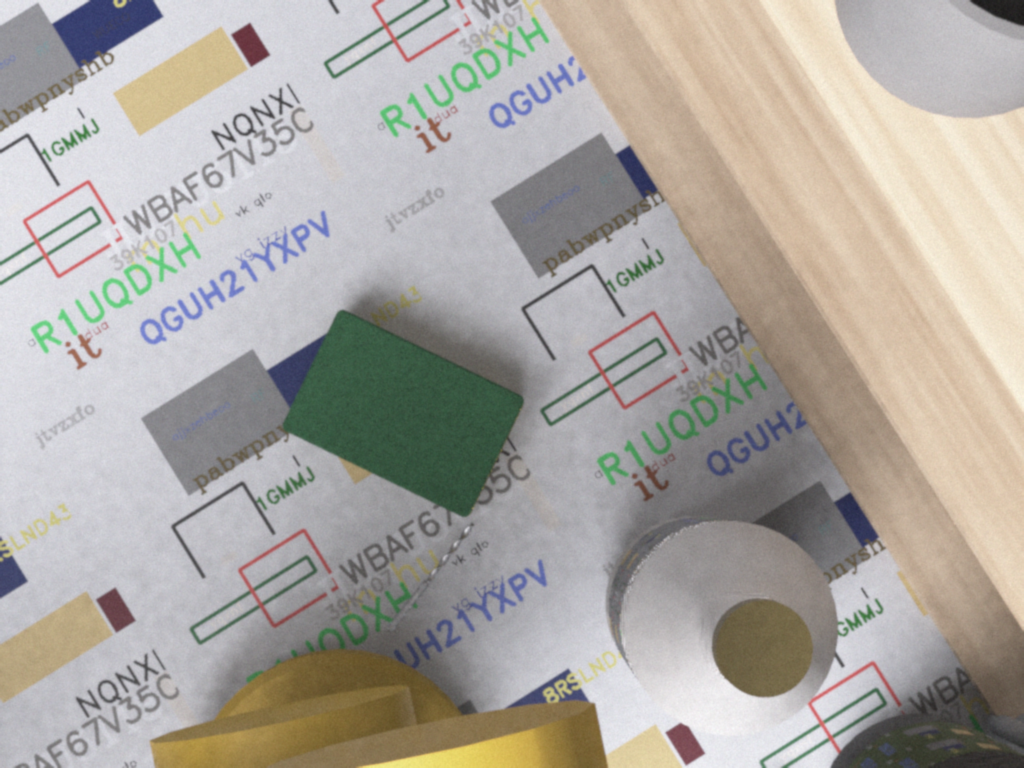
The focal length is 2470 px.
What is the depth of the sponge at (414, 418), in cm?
103.8
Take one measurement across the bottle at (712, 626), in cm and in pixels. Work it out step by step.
Physical size ~ 7.5 cm
Edges: (636, 678), (812, 560)
Apparent size = sqrt((812 - 636)**2 + (678 - 560)**2) = 212 px
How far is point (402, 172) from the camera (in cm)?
107.4
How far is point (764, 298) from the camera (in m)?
1.06
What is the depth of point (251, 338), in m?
1.07
